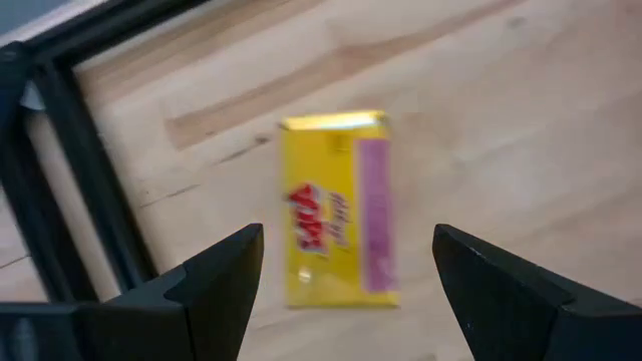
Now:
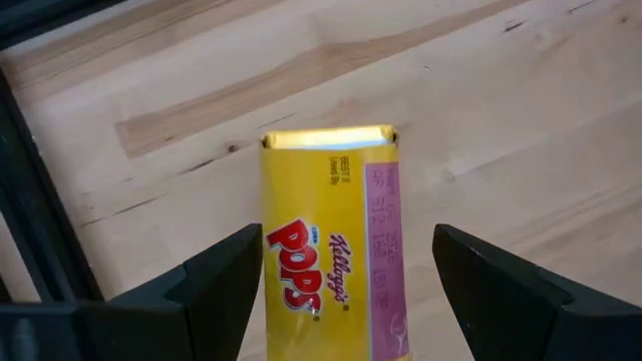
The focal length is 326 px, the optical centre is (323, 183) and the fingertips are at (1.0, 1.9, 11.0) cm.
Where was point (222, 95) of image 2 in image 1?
[253, 94]
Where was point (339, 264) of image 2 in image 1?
[340, 216]
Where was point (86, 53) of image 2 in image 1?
[144, 63]
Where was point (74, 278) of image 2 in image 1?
[134, 252]
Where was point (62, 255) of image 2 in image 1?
[124, 231]
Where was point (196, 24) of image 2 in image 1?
[233, 34]
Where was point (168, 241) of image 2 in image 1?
[208, 220]
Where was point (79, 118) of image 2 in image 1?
[137, 118]
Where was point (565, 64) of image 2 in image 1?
[567, 55]
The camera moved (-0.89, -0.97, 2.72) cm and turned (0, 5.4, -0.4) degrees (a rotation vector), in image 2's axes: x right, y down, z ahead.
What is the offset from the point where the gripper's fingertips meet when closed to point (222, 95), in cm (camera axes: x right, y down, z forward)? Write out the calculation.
Same point in image 1: (253, 94)
Lens distortion: small
With the camera's turn undone = (253, 94) rotated by (0, -5.4, 0.4) degrees = (221, 91)
Parallax in y = 91 - 95 = -4 px, too small to triangulate
Depth: about 20.8 cm
Right of the camera = (x - centre x) * depth / focal length = (222 - 323) * 20.8 / 326 = -6.4 cm
Down from the camera = (y - centre y) * depth / focal length = (95 - 183) * 20.8 / 326 = -5.6 cm
From the fingertips = (right, down, depth) - fingertips = (-6.4, -5.6, 20.8) - (1.0, 1.9, 11.0) = (-7.4, -7.5, 9.8) cm
Between the fingers? no
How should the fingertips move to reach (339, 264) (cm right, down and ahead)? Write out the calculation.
Same point in image 1: (340, 216)
Lens distortion: small
With the camera's turn undone = (340, 216) rotated by (0, -5.4, 0.4) degrees = (309, 216)
Parallax in y = 216 - 264 = -48 px
Pixels from centre = 216 - 183 = 33 px
Depth = (focal length * move down - pixels from centre * move ahead) / parallax = (326 * (-0.97) - 33 * 2.72) / (-48) = (-316.22 - 89.76) / (-48) = -405.98 / (-48) = 8.5 cm
Right of the camera = (x - centre x) * depth / focal length = (339 - 323) * 8.5 / 326 = 0.4 cm
Down from the camera = (y - centre y) * depth / focal length = (264 - 183) * 8.5 / 326 = 2.1 cm
From the fingertips = (right, down, depth) - fingertips = (0.4, 2.1, 8.5) - (1.0, 1.9, 11.0) = (-0.6, 0.2, -2.5) cm
Between the fingers? yes
